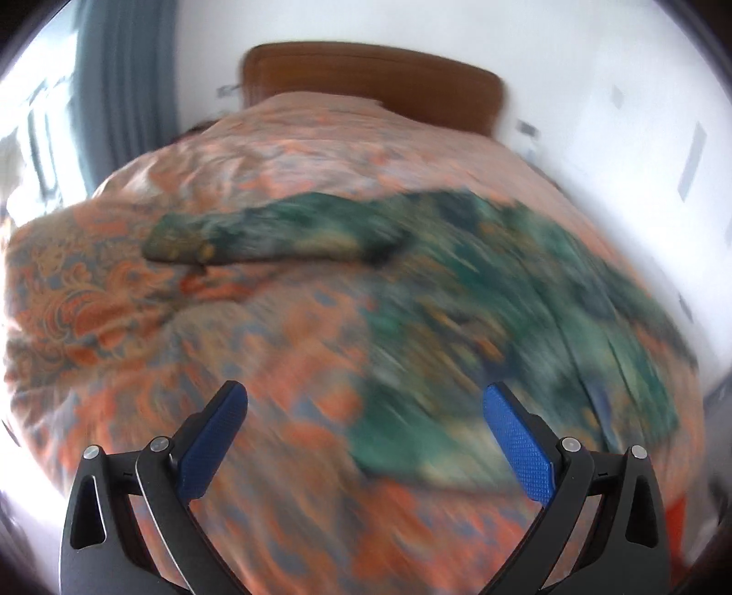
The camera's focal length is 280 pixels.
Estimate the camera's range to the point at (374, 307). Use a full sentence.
The distance between the lens and the point at (374, 307) is 36.0 cm.

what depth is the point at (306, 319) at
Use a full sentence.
From the viewpoint of this photo, the point at (306, 319) is 32.8 cm away.

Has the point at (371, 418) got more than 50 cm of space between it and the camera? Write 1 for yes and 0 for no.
0

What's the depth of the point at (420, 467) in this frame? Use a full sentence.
The photo places the point at (420, 467) at a depth of 20.3 cm.

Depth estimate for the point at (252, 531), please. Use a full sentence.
In camera coordinates, the point at (252, 531) has a depth of 16.0 cm.

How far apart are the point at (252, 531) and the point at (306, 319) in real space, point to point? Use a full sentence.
A string stretched from the point at (252, 531) to the point at (306, 319) would measure 23.7 cm.

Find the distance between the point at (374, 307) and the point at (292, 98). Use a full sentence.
Between the point at (374, 307) and the point at (292, 98), the distance is 151.7 cm.

